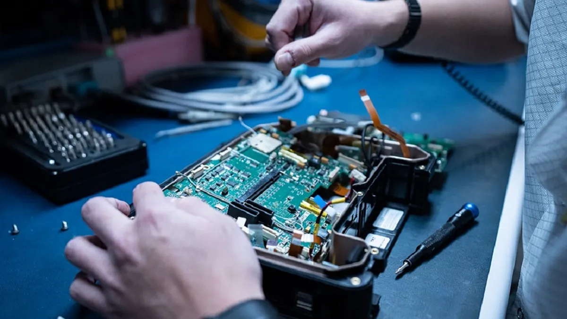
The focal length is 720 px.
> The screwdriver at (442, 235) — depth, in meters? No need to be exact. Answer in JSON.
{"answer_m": 0.60}
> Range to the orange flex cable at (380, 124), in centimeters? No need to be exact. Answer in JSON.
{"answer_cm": 64}
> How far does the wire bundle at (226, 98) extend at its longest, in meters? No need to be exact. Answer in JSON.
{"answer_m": 0.21}
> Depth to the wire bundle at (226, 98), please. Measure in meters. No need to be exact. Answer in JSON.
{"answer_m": 0.85}
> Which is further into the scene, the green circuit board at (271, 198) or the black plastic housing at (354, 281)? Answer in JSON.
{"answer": "green circuit board"}
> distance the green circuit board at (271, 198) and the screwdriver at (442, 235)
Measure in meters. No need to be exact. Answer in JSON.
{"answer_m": 0.15}
